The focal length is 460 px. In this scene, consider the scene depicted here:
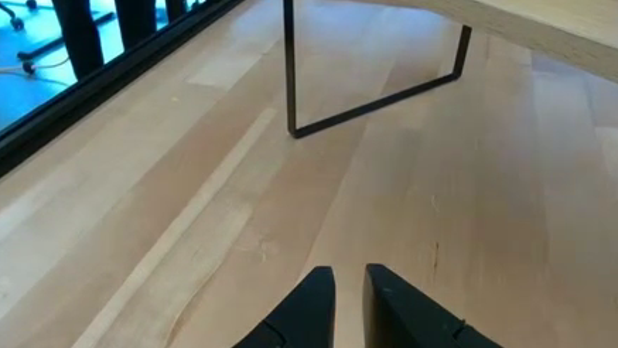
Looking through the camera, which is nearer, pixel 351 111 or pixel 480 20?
pixel 480 20

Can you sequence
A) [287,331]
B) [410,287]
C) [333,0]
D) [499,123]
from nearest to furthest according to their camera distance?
1. [287,331]
2. [410,287]
3. [499,123]
4. [333,0]

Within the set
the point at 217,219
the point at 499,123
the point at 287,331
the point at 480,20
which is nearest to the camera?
the point at 287,331

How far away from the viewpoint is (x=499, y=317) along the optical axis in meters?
0.25

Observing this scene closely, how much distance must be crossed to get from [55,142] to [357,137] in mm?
249

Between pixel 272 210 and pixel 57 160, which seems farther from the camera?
pixel 57 160

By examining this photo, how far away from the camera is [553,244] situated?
292 millimetres

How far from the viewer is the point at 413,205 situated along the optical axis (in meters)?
0.32

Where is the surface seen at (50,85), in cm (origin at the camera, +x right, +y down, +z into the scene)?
(-137.4, -46.7, 244.9)

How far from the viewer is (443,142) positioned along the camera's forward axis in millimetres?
382

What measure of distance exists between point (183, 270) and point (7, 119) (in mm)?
2375

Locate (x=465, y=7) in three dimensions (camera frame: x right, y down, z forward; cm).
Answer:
(7.0, -7.4, 21.0)

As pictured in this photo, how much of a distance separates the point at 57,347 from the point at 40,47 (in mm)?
3037

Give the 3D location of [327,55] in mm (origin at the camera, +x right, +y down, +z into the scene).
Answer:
(20, -130, 518)

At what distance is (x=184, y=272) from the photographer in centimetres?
27.3

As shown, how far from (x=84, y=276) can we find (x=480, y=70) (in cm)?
41.9

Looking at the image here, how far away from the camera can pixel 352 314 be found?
249 mm

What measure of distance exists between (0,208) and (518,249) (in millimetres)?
350

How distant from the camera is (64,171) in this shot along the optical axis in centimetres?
34.7

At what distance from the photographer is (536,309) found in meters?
0.25

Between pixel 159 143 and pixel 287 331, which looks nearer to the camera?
pixel 287 331

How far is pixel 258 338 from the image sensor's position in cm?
6.6

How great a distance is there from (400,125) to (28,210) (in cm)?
29.6
